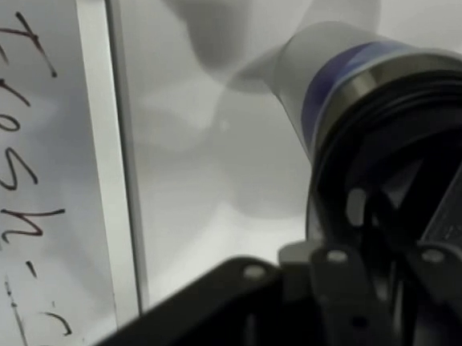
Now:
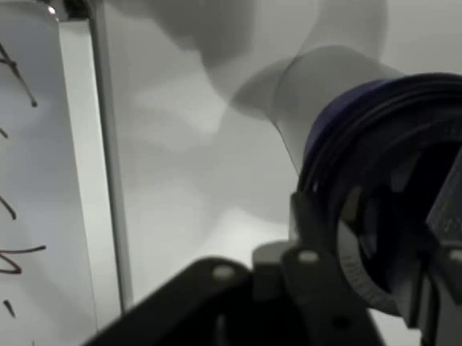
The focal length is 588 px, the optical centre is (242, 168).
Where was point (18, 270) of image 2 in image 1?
[39, 232]
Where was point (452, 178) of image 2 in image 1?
moved
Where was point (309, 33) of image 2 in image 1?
[307, 8]
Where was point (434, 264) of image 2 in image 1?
on the gripper
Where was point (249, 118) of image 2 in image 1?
[253, 94]
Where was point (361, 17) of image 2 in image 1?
out of view
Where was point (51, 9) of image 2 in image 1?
out of view
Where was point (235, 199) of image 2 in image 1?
[240, 166]
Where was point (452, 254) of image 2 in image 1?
on the gripper
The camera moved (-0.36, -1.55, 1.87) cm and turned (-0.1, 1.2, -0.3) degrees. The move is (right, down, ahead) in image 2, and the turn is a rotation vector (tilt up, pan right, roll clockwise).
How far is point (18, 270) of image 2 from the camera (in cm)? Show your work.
Same point in image 1: (39, 232)
Lens distortion: small
With the camera's turn undone = (39, 232) rotated by (0.1, -1.2, 0.3) degrees = (25, 230)
Shift in y = 230 − 270 = -40 px
Pixels from centre = 230 − 168 = 62 px
Depth = (focal length × move down − pixels from centre × move ahead) / shift = (588 × (-1.55) − 62 × 1.87) / (-40) = (-911.4 − 115.94) / (-40) = -1027.34 / (-40) = 25.7 cm
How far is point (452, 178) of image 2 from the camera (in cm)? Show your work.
Same point in image 1: it moved, so can't triangulate
Depth ≈ 17.5 cm
